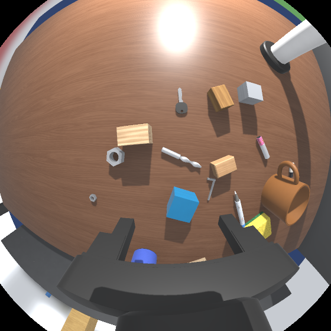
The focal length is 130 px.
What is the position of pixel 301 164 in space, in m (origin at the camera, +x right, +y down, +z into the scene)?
(0.343, -0.001, 0.184)

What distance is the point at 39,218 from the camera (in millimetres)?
244

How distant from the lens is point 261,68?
152 mm

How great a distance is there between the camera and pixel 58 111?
0.183m

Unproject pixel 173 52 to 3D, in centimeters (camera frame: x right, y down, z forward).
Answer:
(1.5, -19.9, 15.9)

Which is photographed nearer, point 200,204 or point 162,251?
point 200,204

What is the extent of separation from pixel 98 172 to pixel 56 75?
274mm

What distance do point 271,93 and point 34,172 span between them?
60.0cm

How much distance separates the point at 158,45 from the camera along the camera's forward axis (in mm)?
157

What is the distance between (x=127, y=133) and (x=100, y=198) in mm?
140

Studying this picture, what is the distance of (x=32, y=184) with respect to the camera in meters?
0.221

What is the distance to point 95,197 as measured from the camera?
0.685ft

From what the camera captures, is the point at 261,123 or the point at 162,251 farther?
the point at 162,251

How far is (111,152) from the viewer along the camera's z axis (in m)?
0.186

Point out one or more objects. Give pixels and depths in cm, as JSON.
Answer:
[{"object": "block", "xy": [182, 204], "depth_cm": 16.9}, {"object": "nut", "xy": [111, 158], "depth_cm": 19.0}, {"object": "hex key", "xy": [211, 187], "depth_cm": 19.7}, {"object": "pen", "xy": [239, 210], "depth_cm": 19.7}]

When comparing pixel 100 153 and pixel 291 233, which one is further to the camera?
pixel 291 233

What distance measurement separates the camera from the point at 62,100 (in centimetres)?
17.9

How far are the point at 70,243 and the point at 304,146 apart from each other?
2.287 ft
